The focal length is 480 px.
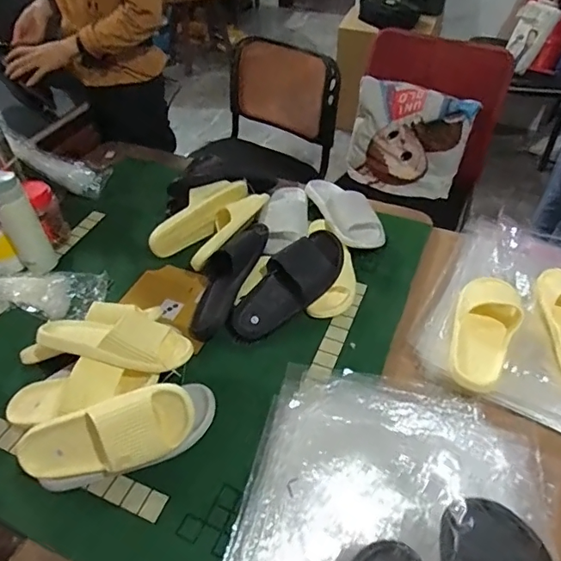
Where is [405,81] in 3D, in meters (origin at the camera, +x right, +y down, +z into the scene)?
(0.372, -0.591, 1.428)

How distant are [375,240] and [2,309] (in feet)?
2.470

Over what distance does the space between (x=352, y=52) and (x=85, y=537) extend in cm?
206.2

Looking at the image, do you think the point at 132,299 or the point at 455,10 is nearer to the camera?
the point at 132,299

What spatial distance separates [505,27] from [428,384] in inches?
73.01

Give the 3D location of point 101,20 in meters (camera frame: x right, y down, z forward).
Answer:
(-0.426, -0.619, 1.159)

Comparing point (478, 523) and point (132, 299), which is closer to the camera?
point (478, 523)

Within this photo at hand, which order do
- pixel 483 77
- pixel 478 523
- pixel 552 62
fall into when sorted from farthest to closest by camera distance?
pixel 552 62, pixel 483 77, pixel 478 523

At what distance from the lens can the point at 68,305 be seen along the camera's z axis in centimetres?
91.6

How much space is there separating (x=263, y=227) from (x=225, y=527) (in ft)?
1.734

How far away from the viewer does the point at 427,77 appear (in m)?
1.398

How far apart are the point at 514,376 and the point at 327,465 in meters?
0.346

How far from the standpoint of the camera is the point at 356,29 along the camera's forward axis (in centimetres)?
208.7

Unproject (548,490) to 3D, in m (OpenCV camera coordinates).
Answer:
(0.374, 0.293, 0.664)

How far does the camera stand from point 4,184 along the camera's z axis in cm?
86.8

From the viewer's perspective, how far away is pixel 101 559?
658mm

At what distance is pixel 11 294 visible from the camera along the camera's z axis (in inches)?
37.30

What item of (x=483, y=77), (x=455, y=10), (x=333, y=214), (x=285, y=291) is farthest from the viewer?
(x=455, y=10)

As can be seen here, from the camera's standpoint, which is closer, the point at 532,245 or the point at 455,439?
the point at 455,439

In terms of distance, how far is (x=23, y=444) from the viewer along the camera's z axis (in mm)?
671

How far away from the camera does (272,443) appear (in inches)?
27.76

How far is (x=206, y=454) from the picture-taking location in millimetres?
729

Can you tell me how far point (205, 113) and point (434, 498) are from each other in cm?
243.2
